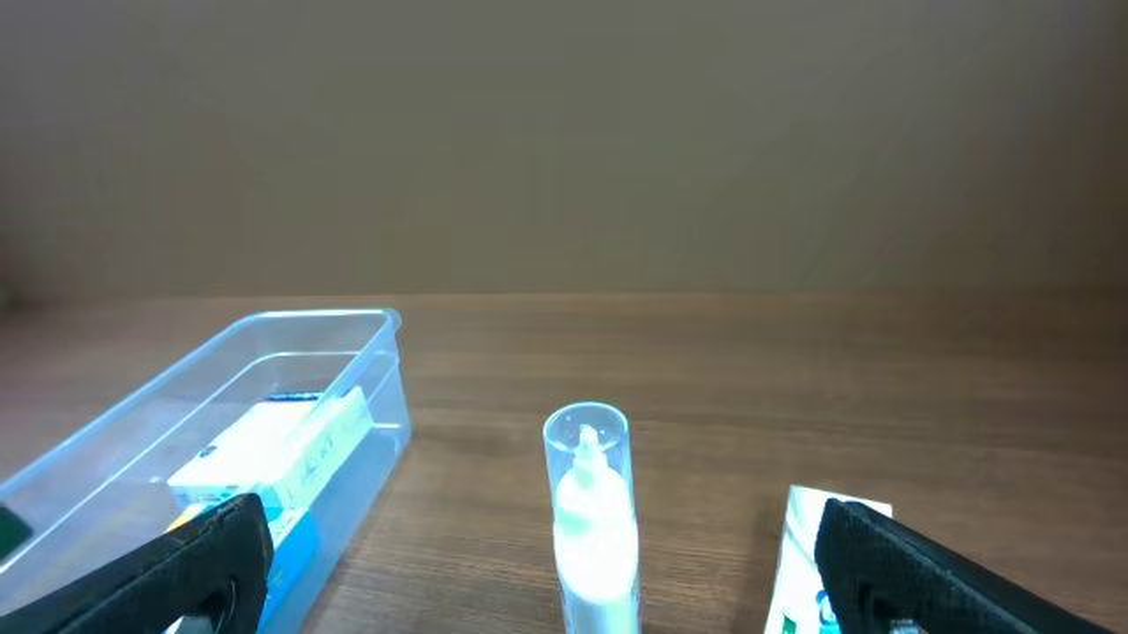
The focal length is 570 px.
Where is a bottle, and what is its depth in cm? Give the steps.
Location: (586, 428)
Edges: (553, 523), (634, 516)
Size in pixels = √((634 - 553)² + (523 - 516)²) = 81 px
Physical size ≈ 2.9 cm
Depth = focal length × physical size / size in pixels = 570 × 2.9 / 81 = 20.4 cm
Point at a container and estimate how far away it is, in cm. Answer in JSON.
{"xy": [92, 495], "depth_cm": 30.6}
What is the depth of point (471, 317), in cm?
60.7
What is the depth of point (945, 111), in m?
0.475
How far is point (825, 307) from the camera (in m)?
0.539
